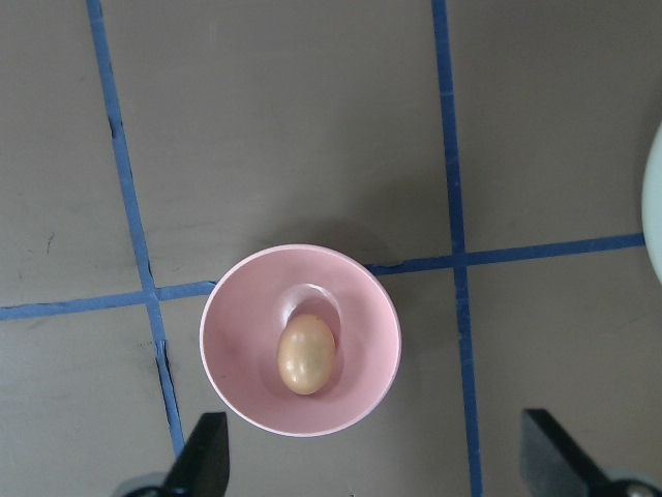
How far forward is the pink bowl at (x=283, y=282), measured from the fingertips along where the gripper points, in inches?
7.6 in
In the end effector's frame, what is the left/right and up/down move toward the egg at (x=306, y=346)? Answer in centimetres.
3.2 cm to the left, then 3.0 cm down
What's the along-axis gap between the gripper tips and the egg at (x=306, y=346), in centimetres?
17.8 cm
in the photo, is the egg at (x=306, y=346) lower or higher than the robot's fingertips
higher
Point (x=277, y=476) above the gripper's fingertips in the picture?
no
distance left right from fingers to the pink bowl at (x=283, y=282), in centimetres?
4.9 cm to the left
